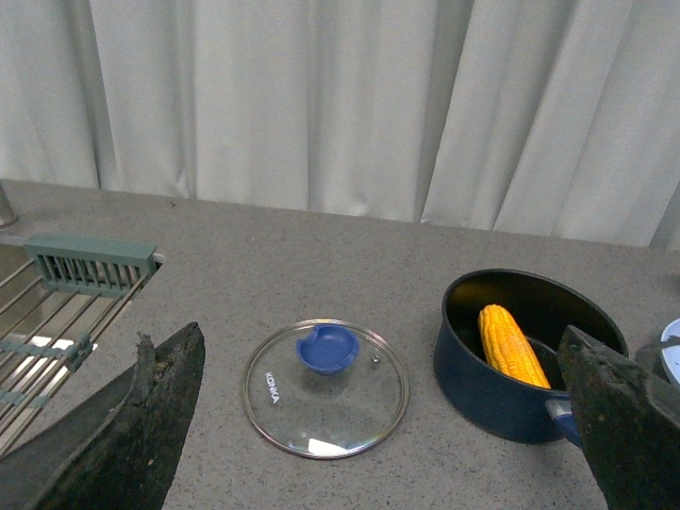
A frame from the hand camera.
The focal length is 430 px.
(1) how far away is the point at (101,470) from the camera in this shot
(in metres)
Solution: 0.062
(2) how far away is the point at (39,388) from the camera in this shot
(in metres)
Solution: 0.455
(3) how far away is the point at (255,325) from the camera in this shot
(in metres)
Solution: 0.504
(4) how far away is the point at (191,270) from the camera in this shot
(in metres)
Solution: 0.589
(5) how far away is the point at (300,199) from the camera in this shot
(in metres)
Solution: 0.742
(6) how far away is the point at (426,422) from the camera in this shot
(in metres)
Solution: 0.405
(7) Straight-line distance, the point at (227,402) to the point at (300,199)? (in metres)
Solution: 0.412
